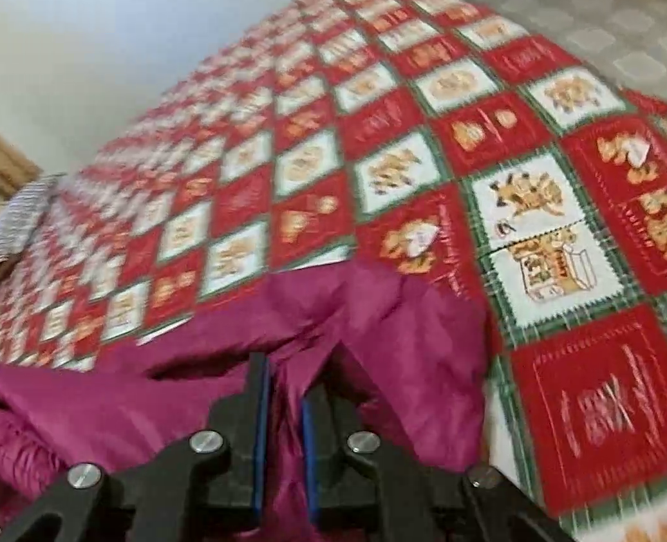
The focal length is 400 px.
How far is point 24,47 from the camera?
1446 millimetres

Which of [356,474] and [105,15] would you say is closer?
[356,474]

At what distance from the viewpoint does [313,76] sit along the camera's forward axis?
0.565m

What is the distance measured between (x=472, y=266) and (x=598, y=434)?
13.4cm

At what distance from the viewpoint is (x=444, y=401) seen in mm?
177

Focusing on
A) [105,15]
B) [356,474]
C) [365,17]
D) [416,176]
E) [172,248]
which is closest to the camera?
[356,474]

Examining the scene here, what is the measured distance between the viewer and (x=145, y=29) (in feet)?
5.350

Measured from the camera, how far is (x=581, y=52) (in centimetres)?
111.3

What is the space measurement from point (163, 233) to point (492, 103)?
0.442 metres

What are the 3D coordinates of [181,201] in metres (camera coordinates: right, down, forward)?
(-0.220, -0.101, 0.539)

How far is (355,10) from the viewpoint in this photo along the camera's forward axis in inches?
25.77

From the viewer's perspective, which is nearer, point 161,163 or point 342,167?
point 342,167

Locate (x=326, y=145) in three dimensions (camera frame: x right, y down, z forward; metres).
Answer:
(-0.005, -0.138, 0.424)

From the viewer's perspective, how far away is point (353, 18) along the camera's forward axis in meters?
0.631

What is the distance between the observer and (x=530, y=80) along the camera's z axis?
1.026ft

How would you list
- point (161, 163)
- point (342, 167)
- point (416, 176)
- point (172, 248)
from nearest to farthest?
point (416, 176)
point (342, 167)
point (172, 248)
point (161, 163)

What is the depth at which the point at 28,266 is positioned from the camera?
39.85 inches

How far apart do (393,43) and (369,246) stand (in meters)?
0.360

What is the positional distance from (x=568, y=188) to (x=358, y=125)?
244 mm

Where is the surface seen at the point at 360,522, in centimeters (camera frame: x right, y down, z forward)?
(0.7, 4.8, 6.5)

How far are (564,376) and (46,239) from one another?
1379 millimetres

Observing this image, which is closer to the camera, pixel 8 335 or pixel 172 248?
pixel 172 248

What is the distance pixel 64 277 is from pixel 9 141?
1.665 m
